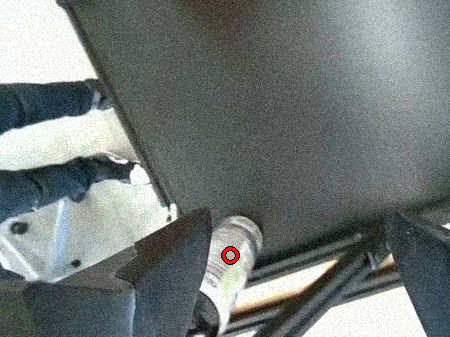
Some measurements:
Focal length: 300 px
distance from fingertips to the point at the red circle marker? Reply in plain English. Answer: From the end effector fingertips to the point at the red circle marker it is 181 millimetres.
